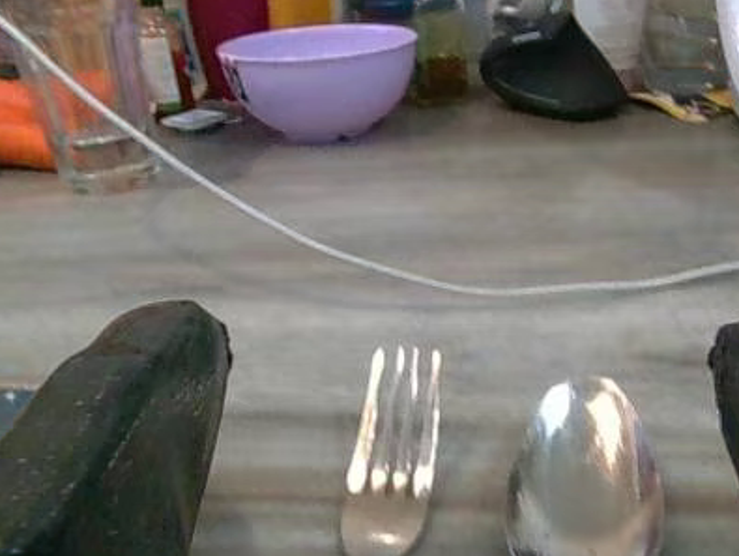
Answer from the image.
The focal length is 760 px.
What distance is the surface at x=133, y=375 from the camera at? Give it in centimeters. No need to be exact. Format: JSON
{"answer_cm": 8}
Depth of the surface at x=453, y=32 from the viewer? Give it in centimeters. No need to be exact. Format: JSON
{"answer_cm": 60}
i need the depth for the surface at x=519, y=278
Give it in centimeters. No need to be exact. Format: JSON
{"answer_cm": 33}
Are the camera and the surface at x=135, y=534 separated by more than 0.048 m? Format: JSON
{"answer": true}
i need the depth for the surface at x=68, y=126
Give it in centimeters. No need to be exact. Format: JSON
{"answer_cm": 47}
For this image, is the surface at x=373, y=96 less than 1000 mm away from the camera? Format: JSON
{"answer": true}
